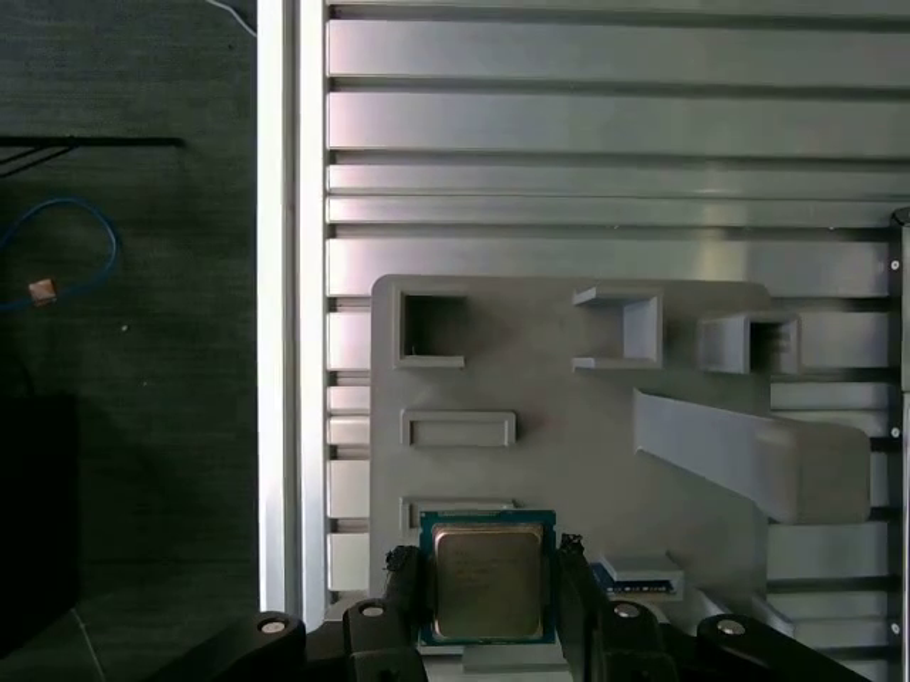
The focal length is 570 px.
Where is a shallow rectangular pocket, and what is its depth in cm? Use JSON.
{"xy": [458, 428], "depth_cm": 29.2}
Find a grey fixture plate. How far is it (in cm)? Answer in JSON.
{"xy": [569, 455], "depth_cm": 30.3}
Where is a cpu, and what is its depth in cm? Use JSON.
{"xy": [488, 580], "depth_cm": 15.2}
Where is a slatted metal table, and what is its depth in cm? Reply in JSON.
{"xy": [569, 128], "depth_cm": 30.9}
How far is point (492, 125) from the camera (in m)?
0.308
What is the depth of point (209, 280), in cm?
114.5
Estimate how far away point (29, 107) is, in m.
1.140
